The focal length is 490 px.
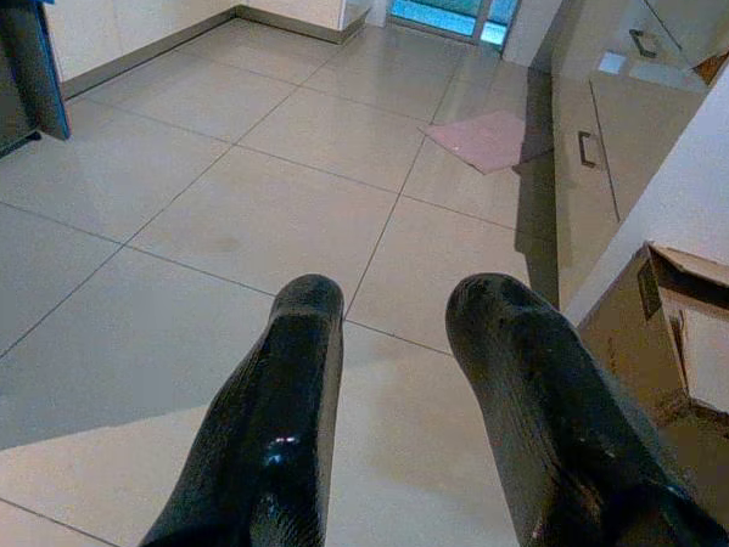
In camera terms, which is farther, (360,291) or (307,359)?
(360,291)

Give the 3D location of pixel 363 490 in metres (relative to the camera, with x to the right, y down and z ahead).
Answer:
(-0.002, 0.342, 0.784)

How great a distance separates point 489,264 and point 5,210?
3.696ft

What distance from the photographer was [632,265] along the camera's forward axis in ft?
2.83

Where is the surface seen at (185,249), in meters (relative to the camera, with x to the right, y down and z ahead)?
(-0.398, -0.053, 1.104)

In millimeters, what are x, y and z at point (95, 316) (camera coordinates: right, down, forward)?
(-508, 82, 940)

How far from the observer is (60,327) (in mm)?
912

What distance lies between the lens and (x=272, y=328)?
0.07m

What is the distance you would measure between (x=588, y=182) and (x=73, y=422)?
3.628 ft

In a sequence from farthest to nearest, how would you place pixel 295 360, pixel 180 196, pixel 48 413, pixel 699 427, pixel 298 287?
1. pixel 180 196
2. pixel 48 413
3. pixel 699 427
4. pixel 298 287
5. pixel 295 360

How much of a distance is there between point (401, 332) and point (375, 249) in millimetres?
256

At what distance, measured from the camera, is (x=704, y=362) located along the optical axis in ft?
2.12

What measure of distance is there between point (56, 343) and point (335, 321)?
983 mm

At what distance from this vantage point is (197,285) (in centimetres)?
103.4

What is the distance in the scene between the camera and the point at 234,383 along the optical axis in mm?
68

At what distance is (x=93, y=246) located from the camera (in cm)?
107.1

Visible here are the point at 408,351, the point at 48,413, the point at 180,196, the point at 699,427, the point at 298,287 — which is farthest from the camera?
the point at 180,196

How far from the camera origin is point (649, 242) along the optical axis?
842 mm

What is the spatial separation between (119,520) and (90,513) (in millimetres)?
43

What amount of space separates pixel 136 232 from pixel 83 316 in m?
0.25

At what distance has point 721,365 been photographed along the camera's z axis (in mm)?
649

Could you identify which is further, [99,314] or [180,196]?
[180,196]

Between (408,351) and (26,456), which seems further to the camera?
(408,351)
